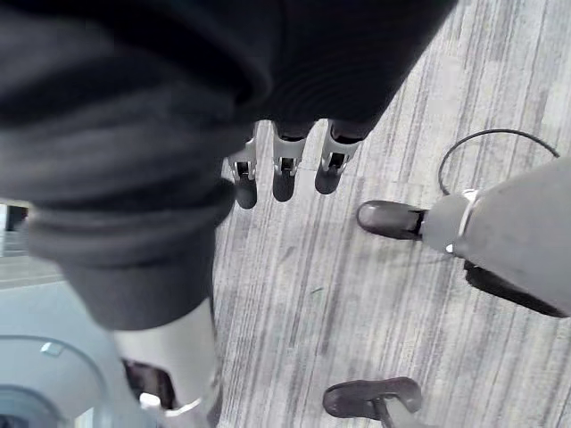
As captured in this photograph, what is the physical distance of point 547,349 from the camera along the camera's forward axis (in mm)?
508

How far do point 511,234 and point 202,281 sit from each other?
0.630ft

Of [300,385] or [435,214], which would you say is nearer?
[435,214]

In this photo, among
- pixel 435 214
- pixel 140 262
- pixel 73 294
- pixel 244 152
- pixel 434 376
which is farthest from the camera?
pixel 434 376

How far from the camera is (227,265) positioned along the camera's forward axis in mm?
630

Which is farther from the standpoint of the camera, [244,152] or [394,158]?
[394,158]

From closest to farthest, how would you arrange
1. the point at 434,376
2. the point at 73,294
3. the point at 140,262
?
the point at 140,262 < the point at 73,294 < the point at 434,376

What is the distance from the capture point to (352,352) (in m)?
0.571

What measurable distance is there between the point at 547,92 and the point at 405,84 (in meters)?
0.253

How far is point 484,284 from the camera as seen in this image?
272 millimetres

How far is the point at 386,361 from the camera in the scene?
559 mm

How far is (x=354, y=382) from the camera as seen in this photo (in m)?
0.570

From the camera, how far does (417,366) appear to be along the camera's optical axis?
0.549 metres

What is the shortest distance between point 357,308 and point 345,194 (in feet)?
0.785

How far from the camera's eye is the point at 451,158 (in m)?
0.533

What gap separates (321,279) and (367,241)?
0.125 metres

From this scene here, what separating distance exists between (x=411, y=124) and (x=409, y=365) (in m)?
0.484

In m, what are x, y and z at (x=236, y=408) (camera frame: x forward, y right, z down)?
(0.627, -0.097, 0.417)

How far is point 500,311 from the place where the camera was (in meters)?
0.521

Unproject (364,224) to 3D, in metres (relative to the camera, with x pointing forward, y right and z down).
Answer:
(0.553, 0.173, -0.005)

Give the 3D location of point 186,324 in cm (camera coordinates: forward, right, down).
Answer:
(6.8, -2.3, 2.4)

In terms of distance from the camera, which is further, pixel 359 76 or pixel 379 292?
pixel 379 292

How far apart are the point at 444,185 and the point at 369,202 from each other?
14.3cm
